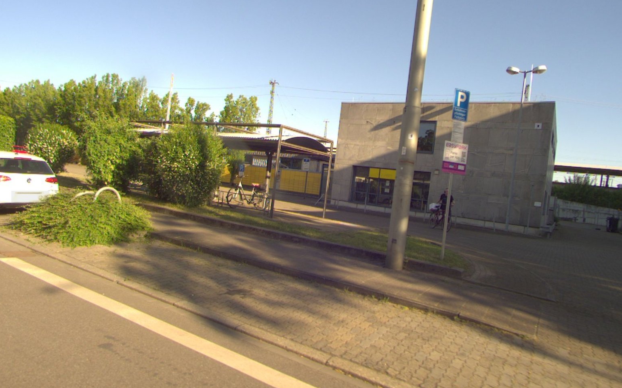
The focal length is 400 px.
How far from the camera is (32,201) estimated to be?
31.0ft

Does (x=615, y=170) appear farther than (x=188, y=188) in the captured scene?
Yes

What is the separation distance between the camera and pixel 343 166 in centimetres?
2629

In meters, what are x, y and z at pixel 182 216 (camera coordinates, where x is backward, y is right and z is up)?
(-10.85, -3.45, -0.58)

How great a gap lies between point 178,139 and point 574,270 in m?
11.1

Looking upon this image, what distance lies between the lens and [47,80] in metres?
54.4

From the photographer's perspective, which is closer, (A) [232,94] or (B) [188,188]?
(B) [188,188]

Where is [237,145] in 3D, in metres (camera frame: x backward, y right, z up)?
(-14.69, -2.68, 1.72)

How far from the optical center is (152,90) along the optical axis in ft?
148

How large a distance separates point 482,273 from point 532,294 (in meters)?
1.31

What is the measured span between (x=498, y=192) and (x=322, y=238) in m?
15.7

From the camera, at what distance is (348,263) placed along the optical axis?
7533 millimetres

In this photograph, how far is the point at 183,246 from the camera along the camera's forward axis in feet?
25.9

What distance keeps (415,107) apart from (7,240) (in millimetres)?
7723

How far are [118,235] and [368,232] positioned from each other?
6.53 m

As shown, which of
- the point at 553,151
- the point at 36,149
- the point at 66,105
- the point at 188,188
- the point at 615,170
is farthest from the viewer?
the point at 615,170

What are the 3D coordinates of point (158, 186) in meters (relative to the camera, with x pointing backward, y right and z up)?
(-12.56, -4.74, 0.24)

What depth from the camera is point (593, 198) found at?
210 ft

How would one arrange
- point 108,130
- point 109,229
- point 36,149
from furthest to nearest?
1. point 36,149
2. point 108,130
3. point 109,229

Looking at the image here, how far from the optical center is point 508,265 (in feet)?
29.8

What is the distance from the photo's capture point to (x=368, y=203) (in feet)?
84.0

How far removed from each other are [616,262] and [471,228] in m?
7.17

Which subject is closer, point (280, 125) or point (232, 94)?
point (280, 125)
